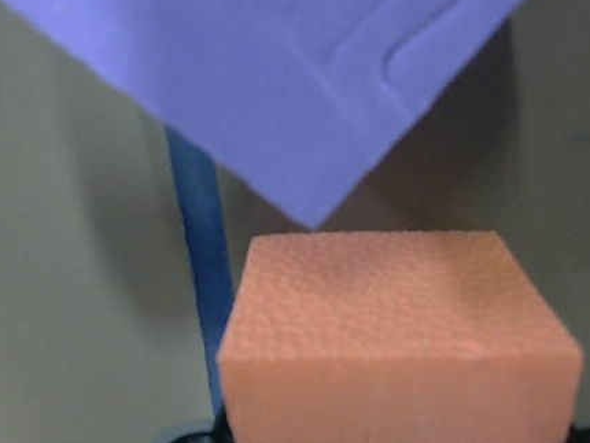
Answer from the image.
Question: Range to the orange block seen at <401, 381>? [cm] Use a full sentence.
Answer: The distance from the camera to the orange block seen at <401, 381> is 10.2 centimeters.

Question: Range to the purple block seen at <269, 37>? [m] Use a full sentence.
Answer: The purple block seen at <269, 37> appears at a camera distance of 0.086 meters.

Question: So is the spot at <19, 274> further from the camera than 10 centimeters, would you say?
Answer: yes

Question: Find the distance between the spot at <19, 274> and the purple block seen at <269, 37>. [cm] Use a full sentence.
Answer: The real-world distance between the spot at <19, 274> and the purple block seen at <269, 37> is approximately 10.8 centimeters.

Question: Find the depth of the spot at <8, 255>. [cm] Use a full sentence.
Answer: The spot at <8, 255> is at a depth of 16.2 centimeters.

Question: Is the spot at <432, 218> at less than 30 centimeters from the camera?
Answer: yes

